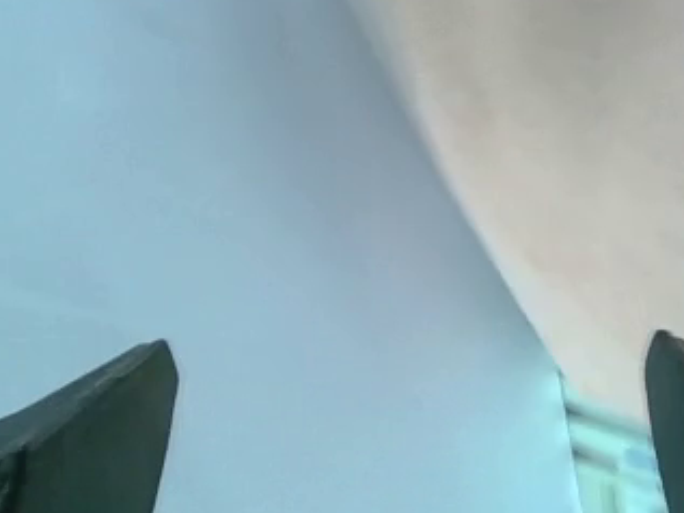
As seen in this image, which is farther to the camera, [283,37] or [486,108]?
[486,108]

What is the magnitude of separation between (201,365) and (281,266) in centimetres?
3.9

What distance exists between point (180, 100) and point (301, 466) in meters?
0.127

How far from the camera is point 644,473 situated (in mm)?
406

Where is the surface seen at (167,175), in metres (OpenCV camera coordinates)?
(-0.045, -0.021, 0.226)

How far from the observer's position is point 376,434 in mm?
308

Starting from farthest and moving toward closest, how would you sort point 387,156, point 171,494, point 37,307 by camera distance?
point 387,156
point 171,494
point 37,307

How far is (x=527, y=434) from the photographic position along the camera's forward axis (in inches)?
15.47

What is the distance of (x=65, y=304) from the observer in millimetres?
211

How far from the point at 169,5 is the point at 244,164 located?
48 mm

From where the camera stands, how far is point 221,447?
25.5cm

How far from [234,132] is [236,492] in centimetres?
10.9

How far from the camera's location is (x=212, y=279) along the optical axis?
0.242 m

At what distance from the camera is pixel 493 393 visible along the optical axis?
14.30 inches

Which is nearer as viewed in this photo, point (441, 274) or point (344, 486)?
point (344, 486)

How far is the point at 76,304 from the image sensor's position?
21.3cm

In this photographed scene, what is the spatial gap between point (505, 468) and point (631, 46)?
8.12 inches

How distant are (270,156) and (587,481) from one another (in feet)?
0.923

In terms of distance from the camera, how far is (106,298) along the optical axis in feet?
0.719

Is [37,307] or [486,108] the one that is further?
[486,108]

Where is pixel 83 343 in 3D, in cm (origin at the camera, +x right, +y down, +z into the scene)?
(-6.4, 2.2, 21.6)

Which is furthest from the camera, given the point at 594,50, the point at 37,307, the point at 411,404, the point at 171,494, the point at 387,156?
the point at 411,404

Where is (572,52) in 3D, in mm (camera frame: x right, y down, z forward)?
(76, -67, 271)
